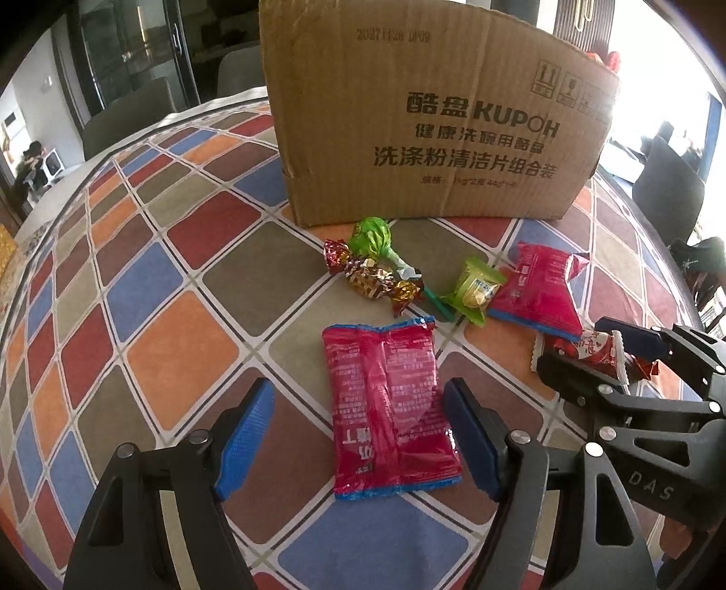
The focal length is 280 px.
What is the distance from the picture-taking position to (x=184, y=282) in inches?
6.39

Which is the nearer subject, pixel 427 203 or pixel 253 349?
pixel 253 349

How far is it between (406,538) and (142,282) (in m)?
0.233

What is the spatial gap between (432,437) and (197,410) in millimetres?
116

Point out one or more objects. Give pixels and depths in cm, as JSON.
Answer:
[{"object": "flat pink snack packet", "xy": [389, 408], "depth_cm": 10.9}]

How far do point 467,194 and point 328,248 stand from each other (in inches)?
3.97

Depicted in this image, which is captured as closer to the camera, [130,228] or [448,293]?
[448,293]

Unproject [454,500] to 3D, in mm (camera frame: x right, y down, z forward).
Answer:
(43, 87, 100)

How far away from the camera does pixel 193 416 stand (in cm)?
11.9

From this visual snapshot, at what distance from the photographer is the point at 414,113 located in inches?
4.46

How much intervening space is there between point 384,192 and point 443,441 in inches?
5.51

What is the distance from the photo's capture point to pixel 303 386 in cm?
12.9

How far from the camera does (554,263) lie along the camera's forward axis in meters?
0.131

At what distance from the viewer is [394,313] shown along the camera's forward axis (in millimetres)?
147

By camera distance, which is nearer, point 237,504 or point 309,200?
point 237,504

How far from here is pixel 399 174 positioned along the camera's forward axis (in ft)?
0.489

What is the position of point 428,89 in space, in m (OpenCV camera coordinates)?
(0.033, -0.105, 0.100)

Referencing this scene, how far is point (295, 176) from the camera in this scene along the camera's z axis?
0.463 ft
